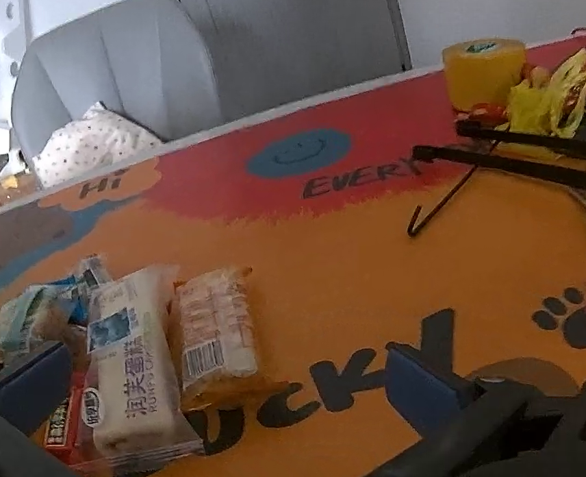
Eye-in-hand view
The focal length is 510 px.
1. Say the depth of pixel [532, 166]. [centimeters] Digits only.
30.6
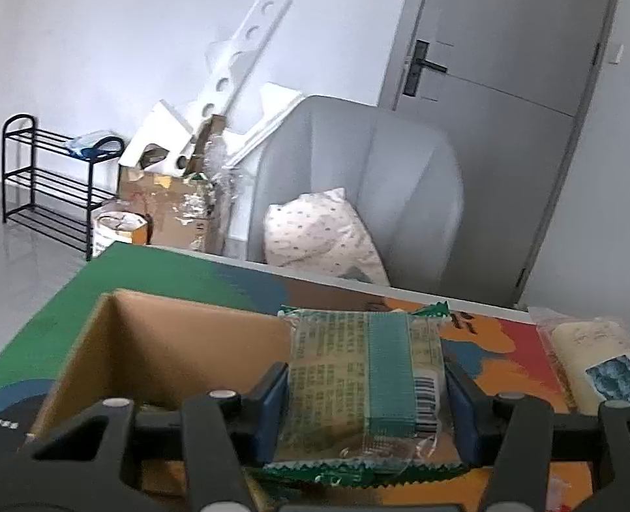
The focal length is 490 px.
2. Say the depth of pixel [146, 73]. [centimeters] Digits only.
188.7
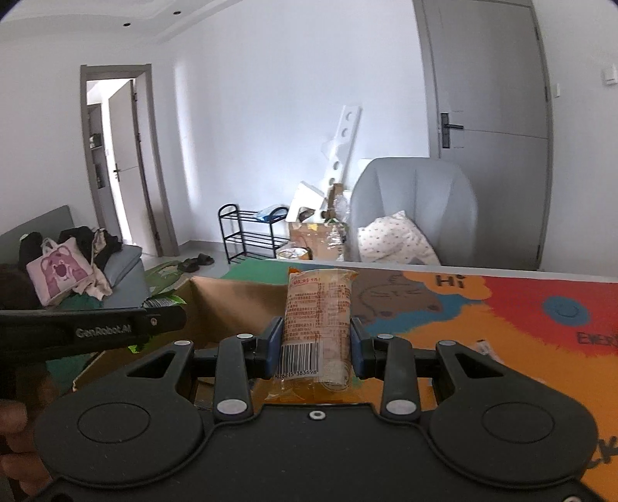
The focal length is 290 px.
3. Say the depth of pixel [372, 197]. [centimeters] Digits only.
103.8
